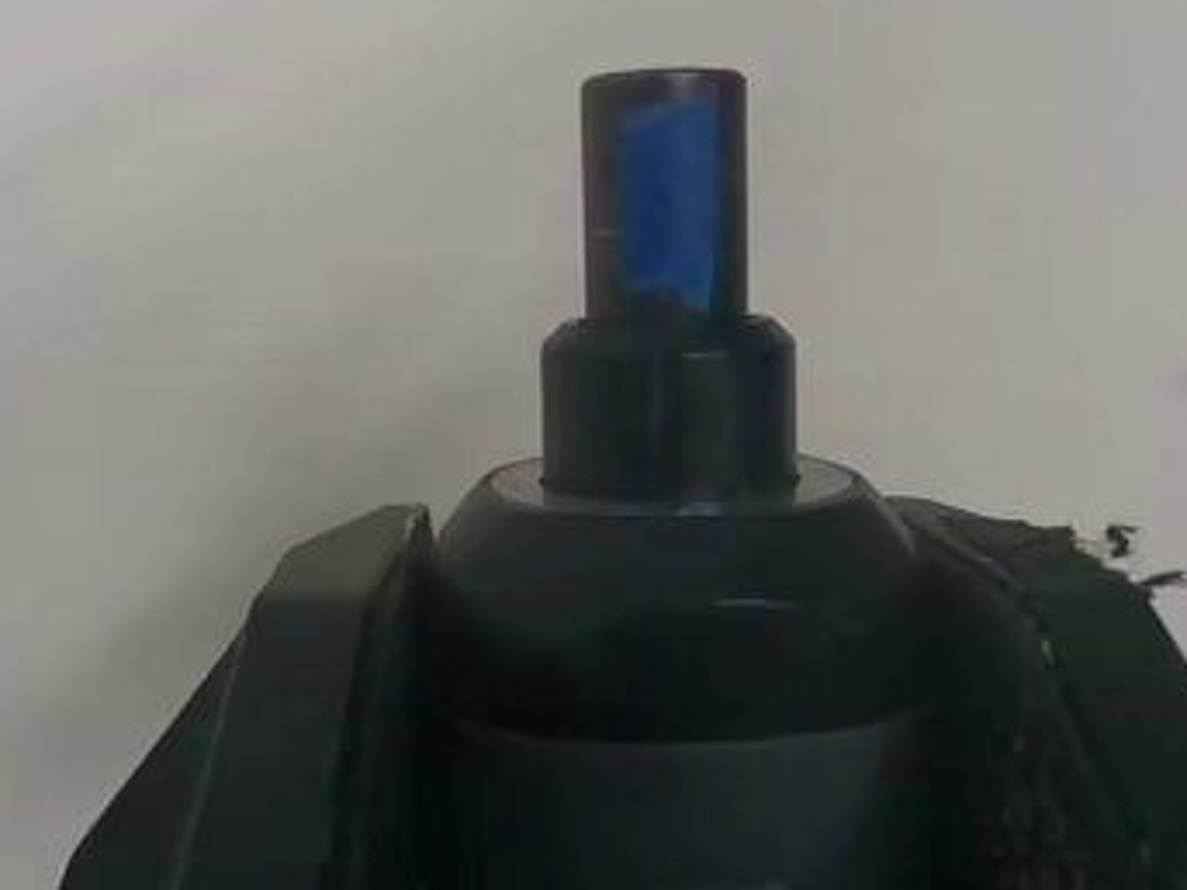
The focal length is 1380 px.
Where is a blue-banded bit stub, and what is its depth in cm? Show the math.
Pixel: (662, 126)
Edge pixels: (664, 70), (664, 316)
Apparent span = 316 - 70 = 246 px
Actual span ≈ 1.4 cm
Distance from the camera = focal length · actual span / apparent span = 1380 · 1.4 / 246 = 7.9 cm
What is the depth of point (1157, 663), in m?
0.069
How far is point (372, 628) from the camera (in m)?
0.077
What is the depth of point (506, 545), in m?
0.084
